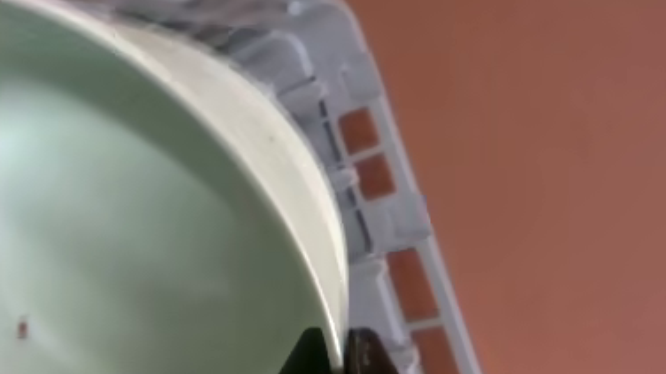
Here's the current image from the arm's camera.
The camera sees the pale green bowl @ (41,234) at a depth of 15 centimeters.
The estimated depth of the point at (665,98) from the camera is 42 centimeters.
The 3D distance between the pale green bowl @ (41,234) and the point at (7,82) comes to 4 centimeters.
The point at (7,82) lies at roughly 12 centimeters from the camera.
